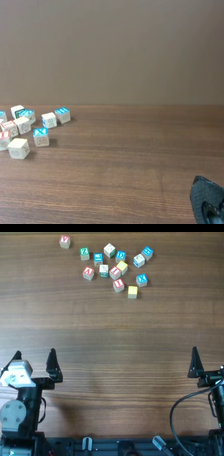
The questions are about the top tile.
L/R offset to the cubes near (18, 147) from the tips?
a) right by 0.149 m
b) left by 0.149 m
b
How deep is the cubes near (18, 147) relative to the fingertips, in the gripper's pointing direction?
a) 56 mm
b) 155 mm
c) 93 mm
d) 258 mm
d
